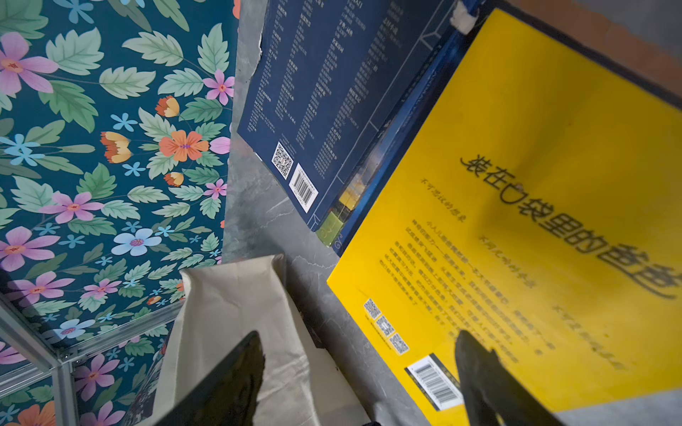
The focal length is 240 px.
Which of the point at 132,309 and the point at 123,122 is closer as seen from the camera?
the point at 123,122

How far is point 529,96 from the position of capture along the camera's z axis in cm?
9.4

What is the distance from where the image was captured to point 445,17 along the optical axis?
109 millimetres

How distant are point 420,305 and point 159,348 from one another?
36.32 inches

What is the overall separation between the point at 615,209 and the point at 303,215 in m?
0.201

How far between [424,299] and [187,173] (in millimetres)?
546

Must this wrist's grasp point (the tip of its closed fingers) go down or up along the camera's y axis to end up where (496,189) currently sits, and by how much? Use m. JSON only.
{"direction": "up", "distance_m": 0.059}

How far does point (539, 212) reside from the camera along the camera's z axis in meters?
0.100

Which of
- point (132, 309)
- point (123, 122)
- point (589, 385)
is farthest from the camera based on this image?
point (132, 309)

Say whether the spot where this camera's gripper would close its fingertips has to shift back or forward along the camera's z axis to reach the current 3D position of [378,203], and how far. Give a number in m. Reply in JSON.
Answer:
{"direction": "forward", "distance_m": 0.066}

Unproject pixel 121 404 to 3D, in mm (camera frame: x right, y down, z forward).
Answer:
(-606, 481, 629)

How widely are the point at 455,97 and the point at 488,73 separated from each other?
0.015 meters

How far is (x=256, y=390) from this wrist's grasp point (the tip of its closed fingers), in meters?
0.046

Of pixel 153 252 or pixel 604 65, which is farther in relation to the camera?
pixel 153 252

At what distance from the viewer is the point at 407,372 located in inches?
7.10

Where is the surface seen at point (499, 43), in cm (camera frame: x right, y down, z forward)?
(6.0, -6.2, 9.7)

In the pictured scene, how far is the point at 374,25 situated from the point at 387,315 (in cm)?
17.6

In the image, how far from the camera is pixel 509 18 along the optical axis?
0.093m

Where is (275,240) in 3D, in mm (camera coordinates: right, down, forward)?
(-142, 56, 443)

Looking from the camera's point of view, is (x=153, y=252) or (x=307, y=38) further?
(x=153, y=252)

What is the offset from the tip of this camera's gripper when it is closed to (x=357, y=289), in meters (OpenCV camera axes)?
(0.004, 0.012, 0.101)

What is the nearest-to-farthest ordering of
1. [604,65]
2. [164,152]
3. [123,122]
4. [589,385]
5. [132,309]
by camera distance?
[604,65] < [589,385] < [123,122] < [164,152] < [132,309]

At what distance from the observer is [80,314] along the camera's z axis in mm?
584

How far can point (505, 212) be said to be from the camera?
0.109 m

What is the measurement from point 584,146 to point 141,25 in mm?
479

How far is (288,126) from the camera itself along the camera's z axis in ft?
0.681

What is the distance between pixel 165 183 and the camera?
0.494 m
